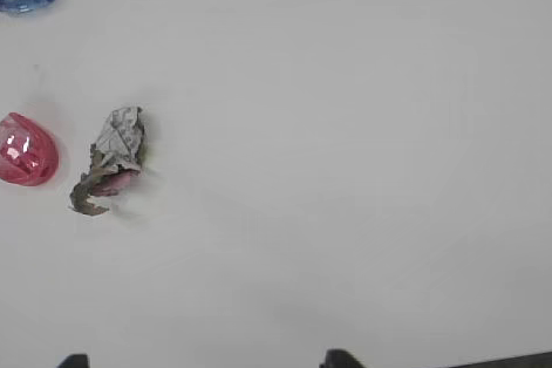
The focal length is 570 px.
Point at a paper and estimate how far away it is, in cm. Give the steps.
Pixel: (115, 152)
Endpoints: (91, 215), (138, 107)
Apparent span = √((138 − 91)² + (215 − 107)²) = 118 px
Actual span ≈ 6.8 cm
Depth = focal length × actual span / apparent span = 570 × 6.8 / 118 = 32.8 cm
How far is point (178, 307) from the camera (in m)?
0.338
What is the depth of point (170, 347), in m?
0.339
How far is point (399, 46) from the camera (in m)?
0.316
